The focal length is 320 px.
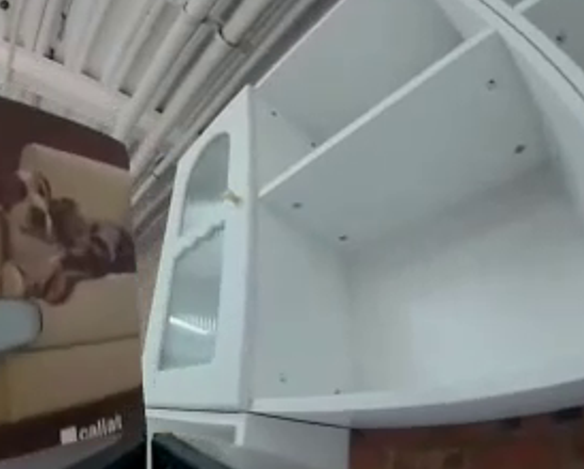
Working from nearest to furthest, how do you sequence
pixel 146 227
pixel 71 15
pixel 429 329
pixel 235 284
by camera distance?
pixel 235 284 < pixel 429 329 < pixel 71 15 < pixel 146 227

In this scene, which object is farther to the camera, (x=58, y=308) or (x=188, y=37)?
(x=188, y=37)

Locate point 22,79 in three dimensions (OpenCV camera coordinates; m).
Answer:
(-1.294, -0.904, 1.234)

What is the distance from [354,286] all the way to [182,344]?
1.095 feet

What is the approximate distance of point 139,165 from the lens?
1610mm

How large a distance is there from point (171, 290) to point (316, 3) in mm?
1118

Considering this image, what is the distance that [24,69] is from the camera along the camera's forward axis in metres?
1.21

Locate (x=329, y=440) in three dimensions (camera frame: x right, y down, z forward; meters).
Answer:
(0.075, 0.292, 0.443)

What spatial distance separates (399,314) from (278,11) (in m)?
1.11

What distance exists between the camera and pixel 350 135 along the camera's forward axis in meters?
0.44

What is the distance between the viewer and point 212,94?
1.39m

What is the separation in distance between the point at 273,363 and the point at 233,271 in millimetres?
140

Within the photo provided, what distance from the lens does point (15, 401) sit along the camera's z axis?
0.10 m

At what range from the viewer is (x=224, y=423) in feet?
1.15

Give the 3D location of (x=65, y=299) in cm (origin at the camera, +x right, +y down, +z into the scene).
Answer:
(-11.7, 3.3, 13.9)

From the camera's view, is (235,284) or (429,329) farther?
(429,329)

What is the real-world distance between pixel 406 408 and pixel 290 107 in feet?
2.09

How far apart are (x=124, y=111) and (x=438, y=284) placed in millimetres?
1433

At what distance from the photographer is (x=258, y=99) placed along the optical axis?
0.70 metres

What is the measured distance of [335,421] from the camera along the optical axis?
38.9 cm

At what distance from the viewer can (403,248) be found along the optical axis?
0.60 meters

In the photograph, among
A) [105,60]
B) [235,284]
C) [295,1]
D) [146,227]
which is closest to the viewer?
[235,284]
